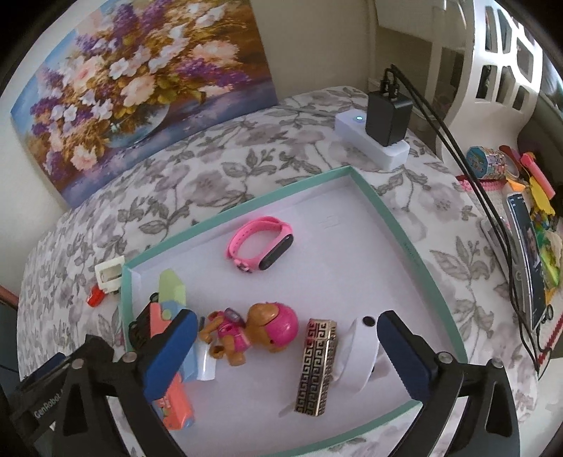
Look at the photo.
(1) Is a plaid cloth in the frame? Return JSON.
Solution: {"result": false}
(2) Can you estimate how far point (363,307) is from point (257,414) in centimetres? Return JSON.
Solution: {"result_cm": 13.7}
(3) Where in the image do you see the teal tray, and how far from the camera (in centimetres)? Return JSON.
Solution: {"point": [398, 225], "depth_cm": 17.9}
